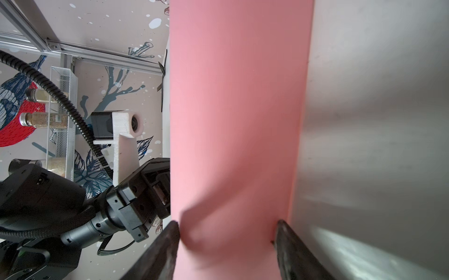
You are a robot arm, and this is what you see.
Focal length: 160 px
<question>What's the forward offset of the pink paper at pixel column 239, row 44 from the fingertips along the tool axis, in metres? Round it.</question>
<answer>0.02 metres.</answer>
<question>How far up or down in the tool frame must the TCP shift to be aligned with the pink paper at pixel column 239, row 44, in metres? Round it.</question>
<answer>0.09 metres up.</answer>
